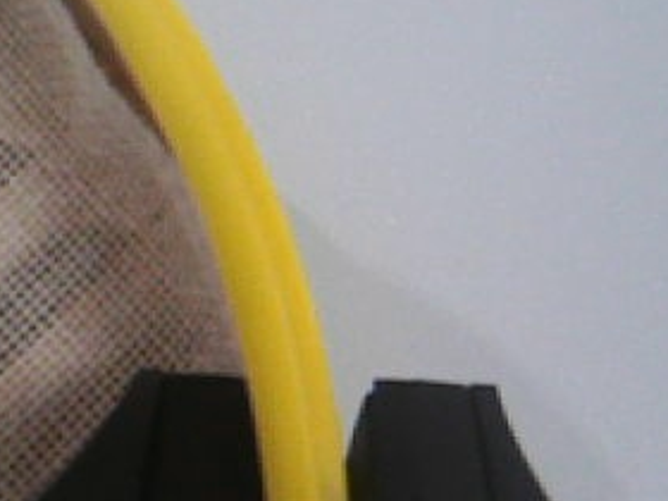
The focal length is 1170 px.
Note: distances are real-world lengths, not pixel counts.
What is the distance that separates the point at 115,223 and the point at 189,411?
1.95 inches

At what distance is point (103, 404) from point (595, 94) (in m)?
0.136

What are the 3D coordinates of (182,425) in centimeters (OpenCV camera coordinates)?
(-1.4, 1.6, 10.5)

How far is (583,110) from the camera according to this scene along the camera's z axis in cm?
24.2

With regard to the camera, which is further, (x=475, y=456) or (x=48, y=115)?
(x=48, y=115)

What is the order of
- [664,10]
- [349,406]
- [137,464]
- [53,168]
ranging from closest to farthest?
[137,464]
[53,168]
[349,406]
[664,10]

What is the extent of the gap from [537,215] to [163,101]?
151mm

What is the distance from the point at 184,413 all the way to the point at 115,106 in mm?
58

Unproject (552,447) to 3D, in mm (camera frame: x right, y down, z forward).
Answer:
(42, 38, 226)

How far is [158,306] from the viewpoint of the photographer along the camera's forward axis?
15.0 centimetres

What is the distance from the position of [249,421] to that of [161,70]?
0.108 feet

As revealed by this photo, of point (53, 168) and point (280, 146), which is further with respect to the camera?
point (280, 146)

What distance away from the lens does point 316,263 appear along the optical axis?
9.13 inches

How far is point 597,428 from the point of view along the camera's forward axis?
228 mm

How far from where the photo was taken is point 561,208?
9.34 inches

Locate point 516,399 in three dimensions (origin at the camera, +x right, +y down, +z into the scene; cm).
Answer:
(3.5, 2.9, 22.8)

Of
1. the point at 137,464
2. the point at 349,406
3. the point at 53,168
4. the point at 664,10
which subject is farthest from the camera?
the point at 664,10

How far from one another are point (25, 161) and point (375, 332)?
0.096m

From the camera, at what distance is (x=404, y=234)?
0.769 feet

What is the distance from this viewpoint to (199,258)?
151mm

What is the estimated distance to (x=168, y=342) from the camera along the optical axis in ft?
0.492

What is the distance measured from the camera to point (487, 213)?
23.6cm
